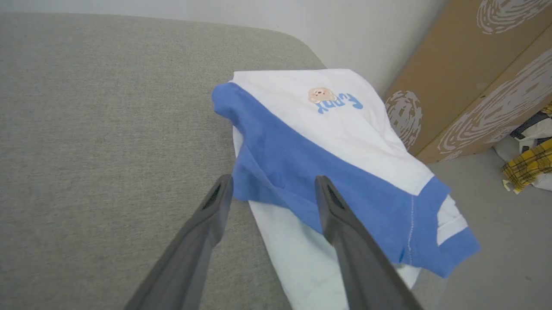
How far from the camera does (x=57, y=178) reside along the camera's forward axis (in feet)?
0.444

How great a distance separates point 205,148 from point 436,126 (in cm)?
65.2

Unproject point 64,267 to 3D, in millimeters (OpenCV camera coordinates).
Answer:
(-117, 63, 111)

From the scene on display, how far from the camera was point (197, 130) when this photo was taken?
184mm

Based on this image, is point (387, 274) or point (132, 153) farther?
point (132, 153)

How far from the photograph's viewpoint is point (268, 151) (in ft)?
0.505

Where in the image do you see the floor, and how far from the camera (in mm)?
(496,224), 584 mm

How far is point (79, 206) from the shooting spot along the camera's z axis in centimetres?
12.9

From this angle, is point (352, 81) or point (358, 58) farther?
point (358, 58)

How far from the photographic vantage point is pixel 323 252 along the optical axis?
0.428 feet

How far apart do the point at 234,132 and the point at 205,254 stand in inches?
4.89

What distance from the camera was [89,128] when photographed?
162 mm

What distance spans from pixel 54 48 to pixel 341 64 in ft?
2.293

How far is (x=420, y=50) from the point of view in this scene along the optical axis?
2.048 ft

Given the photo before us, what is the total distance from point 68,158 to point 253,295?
0.515ft

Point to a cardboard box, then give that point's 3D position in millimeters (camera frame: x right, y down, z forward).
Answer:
(475, 64), at (478, -215, 483)

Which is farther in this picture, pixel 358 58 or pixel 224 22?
pixel 358 58

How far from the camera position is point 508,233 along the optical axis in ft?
1.868

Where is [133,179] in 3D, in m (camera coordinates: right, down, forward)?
(-0.099, 0.018, 0.146)
